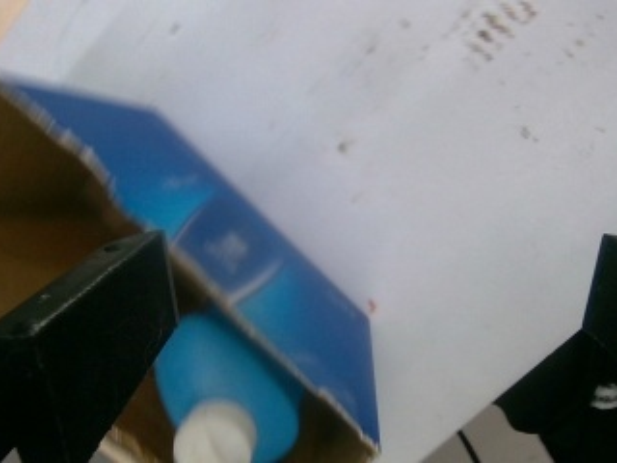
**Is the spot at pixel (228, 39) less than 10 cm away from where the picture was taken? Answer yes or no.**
No

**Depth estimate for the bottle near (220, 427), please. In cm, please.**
Approx. 17.8 cm

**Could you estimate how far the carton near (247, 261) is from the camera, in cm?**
Approx. 24.6 cm

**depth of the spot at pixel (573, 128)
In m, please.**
Approx. 0.313 m

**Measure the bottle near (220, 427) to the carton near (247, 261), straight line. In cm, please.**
Approx. 9.4 cm

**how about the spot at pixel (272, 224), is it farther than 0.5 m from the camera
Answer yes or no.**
No

